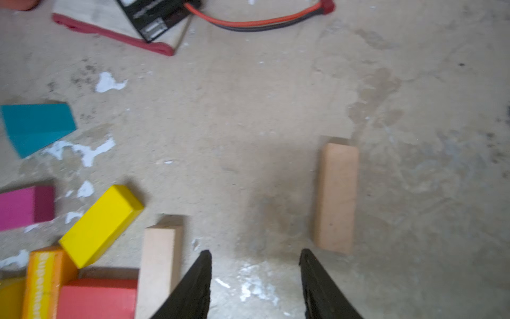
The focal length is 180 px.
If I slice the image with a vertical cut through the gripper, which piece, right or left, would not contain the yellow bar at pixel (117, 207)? right
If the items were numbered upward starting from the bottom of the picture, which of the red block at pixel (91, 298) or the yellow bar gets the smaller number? the red block
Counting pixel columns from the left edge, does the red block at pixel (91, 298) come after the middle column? no
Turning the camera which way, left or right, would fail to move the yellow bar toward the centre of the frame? right
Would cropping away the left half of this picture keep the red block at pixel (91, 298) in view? no
